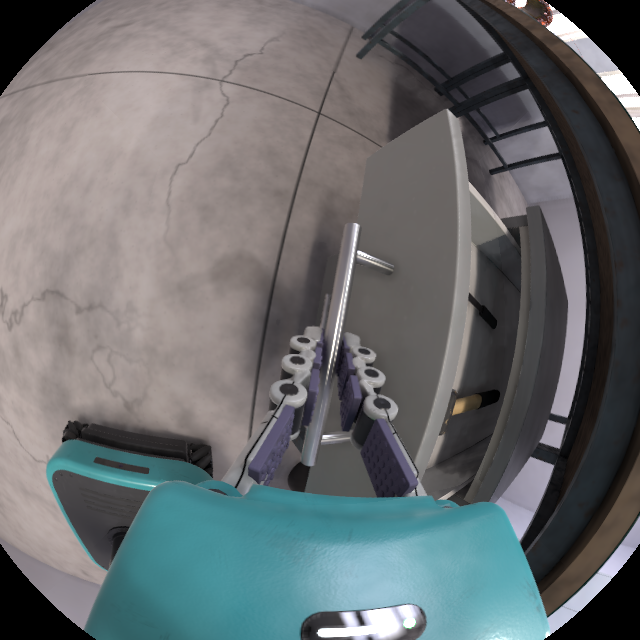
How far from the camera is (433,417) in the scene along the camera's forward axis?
0.379 ft

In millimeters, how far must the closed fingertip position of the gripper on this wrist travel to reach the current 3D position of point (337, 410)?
73

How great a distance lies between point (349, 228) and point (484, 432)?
486mm

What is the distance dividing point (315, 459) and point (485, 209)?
282 mm

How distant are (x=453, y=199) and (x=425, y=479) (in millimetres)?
320

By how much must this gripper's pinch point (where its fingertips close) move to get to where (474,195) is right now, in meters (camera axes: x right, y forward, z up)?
(0.146, 0.026, 0.146)

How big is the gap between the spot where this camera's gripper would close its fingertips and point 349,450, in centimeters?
8.6

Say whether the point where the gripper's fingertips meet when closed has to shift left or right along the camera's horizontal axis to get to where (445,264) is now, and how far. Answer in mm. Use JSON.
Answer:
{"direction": "right", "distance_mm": 68}

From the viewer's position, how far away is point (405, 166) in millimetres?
161

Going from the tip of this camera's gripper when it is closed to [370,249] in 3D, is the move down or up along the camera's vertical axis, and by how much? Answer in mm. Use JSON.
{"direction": "up", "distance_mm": 84}

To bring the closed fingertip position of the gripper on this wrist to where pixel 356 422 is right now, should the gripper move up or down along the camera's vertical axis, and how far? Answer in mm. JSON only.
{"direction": "down", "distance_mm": 22}

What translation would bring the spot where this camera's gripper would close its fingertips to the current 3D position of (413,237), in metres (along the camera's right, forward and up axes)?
(0.059, 0.001, 0.081)

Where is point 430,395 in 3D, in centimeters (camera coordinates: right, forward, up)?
(6.2, 11.8, -4.2)

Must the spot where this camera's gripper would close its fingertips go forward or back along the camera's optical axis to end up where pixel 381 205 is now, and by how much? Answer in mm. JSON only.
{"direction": "forward", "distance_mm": 38}

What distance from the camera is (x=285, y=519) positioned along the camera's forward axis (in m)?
0.031

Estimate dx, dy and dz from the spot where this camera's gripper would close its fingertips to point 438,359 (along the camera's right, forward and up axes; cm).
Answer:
(6.0, -2.9, 0.1)

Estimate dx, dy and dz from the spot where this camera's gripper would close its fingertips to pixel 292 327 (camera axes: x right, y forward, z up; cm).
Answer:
(-8.7, 53.7, 0.1)

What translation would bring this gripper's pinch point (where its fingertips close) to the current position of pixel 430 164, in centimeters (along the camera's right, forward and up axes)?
(7.7, -1.2, 14.0)

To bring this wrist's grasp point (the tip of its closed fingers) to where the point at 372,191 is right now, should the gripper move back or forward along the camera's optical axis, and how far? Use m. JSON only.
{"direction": "forward", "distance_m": 0.053}

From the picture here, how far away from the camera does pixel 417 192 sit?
14.8 cm
